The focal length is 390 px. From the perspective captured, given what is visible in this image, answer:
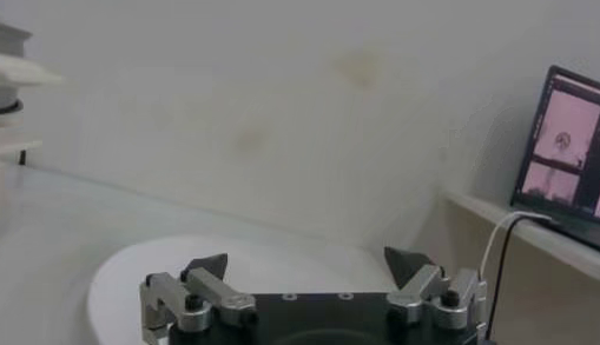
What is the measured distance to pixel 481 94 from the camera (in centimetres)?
74.2

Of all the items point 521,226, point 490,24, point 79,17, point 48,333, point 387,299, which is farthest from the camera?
point 490,24

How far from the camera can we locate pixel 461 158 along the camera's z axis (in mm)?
761

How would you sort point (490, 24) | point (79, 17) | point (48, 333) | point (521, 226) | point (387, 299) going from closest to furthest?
1. point (387, 299)
2. point (48, 333)
3. point (521, 226)
4. point (79, 17)
5. point (490, 24)

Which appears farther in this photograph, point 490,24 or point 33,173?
point 490,24

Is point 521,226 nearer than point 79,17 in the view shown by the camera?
Yes

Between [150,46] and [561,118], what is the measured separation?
731 millimetres

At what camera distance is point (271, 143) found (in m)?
0.699

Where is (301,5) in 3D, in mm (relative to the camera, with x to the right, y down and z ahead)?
(2, -288, 663)

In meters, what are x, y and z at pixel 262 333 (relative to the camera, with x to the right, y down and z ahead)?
(-0.014, 0.059, 0.143)

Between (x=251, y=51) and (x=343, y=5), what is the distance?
180mm

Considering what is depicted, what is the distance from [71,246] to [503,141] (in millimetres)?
755

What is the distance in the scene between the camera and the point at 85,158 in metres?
0.654

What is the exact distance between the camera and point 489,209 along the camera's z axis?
25.72 inches

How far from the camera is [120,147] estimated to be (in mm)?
660

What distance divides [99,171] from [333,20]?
1.584 ft

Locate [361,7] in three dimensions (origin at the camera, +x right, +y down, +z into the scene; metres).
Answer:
(0.107, -0.289, 0.679)

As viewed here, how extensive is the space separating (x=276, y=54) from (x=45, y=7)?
382mm

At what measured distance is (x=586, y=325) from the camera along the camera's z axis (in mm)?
851

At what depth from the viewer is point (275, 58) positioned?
2.208 ft

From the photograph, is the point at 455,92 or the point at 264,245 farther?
the point at 455,92

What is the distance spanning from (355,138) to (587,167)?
0.428 m

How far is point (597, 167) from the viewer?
721mm
